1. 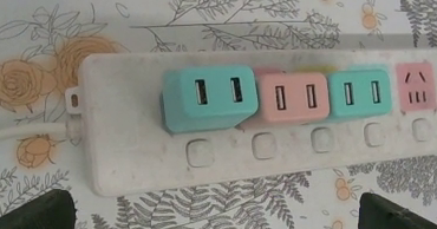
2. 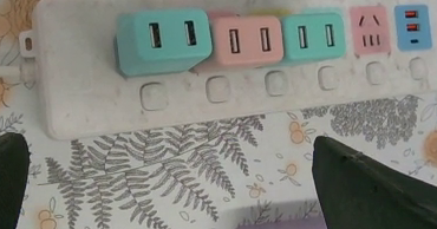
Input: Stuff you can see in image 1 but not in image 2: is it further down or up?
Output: Up.
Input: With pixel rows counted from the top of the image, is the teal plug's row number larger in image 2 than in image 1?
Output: No.
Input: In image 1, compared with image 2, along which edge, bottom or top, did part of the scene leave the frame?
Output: Bottom.
